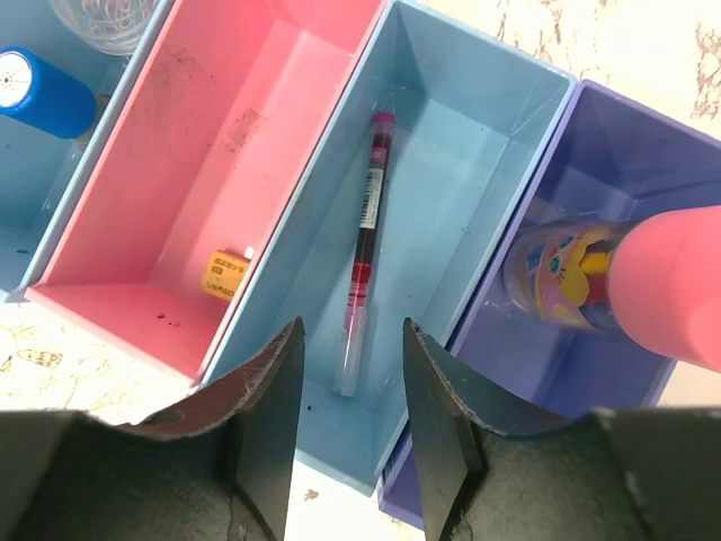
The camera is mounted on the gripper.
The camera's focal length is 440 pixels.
> To push the light blue bin at x=496, y=125 off the farther of the photo's left and right edges, which side of it do I poke, left or right?
A. right
B. left
A
> Which way should the wrist camera pan, left or right, to bring the light blue bin at x=496, y=125 to the middle of the image?
A. right
B. left
A
> Which of the pink cap at x=685, y=284 or the dark red pen at x=371, y=225 could the wrist camera touch with a longer straight move?
A. the dark red pen
B. the pink cap
A
> To push the dark red pen at x=371, y=225 away from the pink cap at x=685, y=284, should I put my hand on the right or left side of the dark red pen at x=371, y=225, as seen from the camera?
A. right
B. left
A
